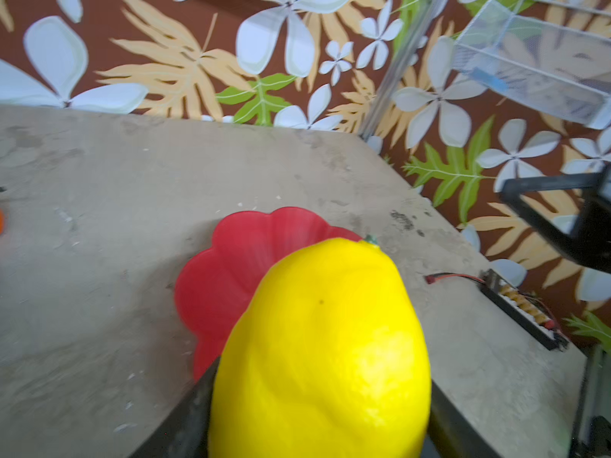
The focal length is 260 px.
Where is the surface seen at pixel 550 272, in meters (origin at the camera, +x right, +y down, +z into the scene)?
(0.529, 0.087, 0.536)

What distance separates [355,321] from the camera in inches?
2.63

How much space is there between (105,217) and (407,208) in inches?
21.52

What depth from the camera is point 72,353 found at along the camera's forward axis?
21.1cm

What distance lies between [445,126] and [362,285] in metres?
0.736

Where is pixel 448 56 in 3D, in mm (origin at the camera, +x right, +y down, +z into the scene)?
(361, -406, 629)

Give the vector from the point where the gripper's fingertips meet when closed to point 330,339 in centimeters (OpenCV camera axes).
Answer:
(0.4, -2.4, -3.0)

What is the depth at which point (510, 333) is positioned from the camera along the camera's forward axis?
42.4 centimetres

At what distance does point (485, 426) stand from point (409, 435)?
342mm

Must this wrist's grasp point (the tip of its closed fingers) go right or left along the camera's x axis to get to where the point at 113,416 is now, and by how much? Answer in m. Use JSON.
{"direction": "left", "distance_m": 0.144}

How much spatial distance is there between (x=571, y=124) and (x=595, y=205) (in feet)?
1.502

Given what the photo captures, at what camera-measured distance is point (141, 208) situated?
32.7cm

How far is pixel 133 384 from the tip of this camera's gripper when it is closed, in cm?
19.4

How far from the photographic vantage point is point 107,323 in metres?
0.233

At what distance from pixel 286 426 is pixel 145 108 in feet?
1.905

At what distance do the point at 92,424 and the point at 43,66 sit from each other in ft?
1.529

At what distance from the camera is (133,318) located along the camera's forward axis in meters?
0.243

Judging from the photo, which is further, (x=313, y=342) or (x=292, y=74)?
(x=292, y=74)

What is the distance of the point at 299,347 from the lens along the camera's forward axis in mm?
65

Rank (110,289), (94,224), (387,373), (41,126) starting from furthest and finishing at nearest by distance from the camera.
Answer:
(41,126), (94,224), (110,289), (387,373)

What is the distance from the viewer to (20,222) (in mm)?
265

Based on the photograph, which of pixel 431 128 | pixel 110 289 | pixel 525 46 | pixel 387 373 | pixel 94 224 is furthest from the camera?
pixel 431 128

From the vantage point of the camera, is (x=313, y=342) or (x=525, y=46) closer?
(x=313, y=342)

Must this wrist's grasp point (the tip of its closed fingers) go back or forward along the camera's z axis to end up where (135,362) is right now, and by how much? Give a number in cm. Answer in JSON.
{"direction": "forward", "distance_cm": 12.6}

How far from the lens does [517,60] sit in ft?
1.709

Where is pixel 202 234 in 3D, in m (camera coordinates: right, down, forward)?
(-0.131, 0.006, 0.334)
